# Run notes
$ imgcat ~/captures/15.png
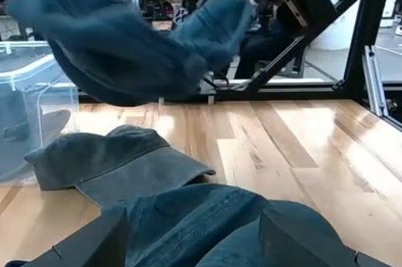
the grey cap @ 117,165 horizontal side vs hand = left
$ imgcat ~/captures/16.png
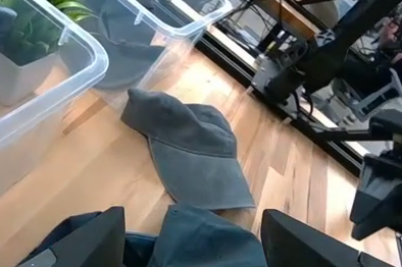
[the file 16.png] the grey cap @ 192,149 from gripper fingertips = 33.4 centimeters
